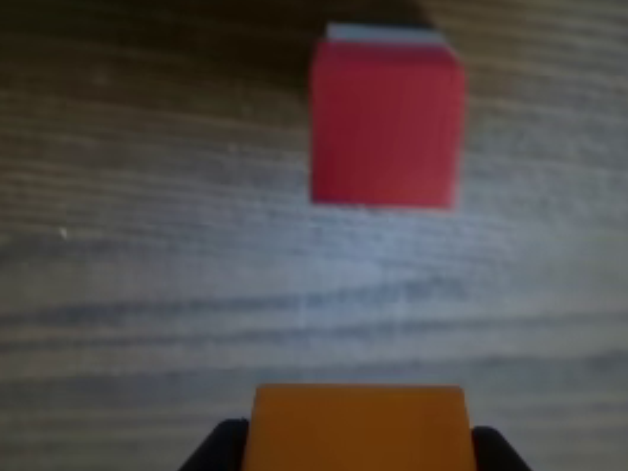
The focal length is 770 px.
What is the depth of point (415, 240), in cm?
19.6
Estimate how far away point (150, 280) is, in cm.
19.9
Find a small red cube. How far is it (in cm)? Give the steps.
Location: (389, 79)
Edge pixels: (314, 115), (463, 115)
Size in pixels = 463 - 314 = 149 px
Real size ~ 2.5 cm
Distance = focal length * real size / size in pixels = 770 * 2.5 / 149 = 12.9 cm
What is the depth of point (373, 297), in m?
0.201
